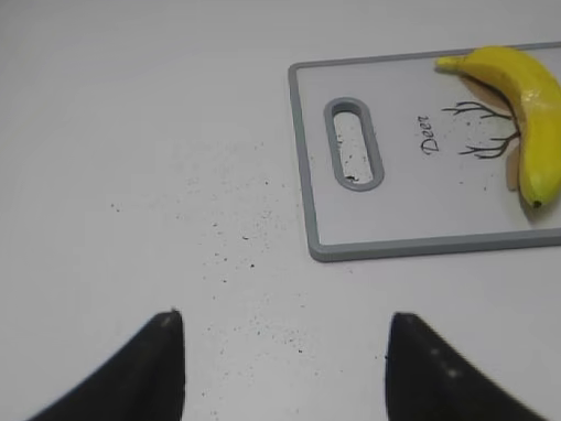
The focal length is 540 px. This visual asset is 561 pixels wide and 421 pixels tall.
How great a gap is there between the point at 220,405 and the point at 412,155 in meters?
0.25

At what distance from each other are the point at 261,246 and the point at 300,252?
30 millimetres

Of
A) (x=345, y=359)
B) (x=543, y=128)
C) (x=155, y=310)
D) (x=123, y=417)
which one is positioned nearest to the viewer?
(x=123, y=417)

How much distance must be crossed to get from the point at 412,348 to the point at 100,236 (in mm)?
357

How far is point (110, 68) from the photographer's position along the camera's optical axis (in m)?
0.55

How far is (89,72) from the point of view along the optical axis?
0.55 m

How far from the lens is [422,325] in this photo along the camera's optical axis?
0.11 m

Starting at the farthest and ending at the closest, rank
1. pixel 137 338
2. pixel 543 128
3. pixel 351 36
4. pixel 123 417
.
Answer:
pixel 351 36 → pixel 543 128 → pixel 137 338 → pixel 123 417

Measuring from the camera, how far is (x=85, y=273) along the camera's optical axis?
0.40 metres

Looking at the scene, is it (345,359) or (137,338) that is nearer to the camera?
(137,338)

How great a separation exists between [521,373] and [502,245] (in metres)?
0.09

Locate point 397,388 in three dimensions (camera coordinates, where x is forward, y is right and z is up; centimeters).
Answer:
(11.1, 2.4, -3.6)

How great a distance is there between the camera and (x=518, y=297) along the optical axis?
1.225 feet

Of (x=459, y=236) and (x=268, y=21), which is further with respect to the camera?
(x=268, y=21)

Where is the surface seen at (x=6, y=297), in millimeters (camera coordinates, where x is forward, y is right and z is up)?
(388, -196, -62)

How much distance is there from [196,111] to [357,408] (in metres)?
0.30

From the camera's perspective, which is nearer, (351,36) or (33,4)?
(351,36)

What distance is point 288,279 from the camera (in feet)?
1.27

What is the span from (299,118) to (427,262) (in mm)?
176

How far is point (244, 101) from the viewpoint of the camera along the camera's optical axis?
510mm

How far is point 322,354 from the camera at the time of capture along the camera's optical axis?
1.156ft

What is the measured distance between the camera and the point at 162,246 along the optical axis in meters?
0.41

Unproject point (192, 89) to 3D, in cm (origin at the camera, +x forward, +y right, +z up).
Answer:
(52.5, -8.6, 11.7)
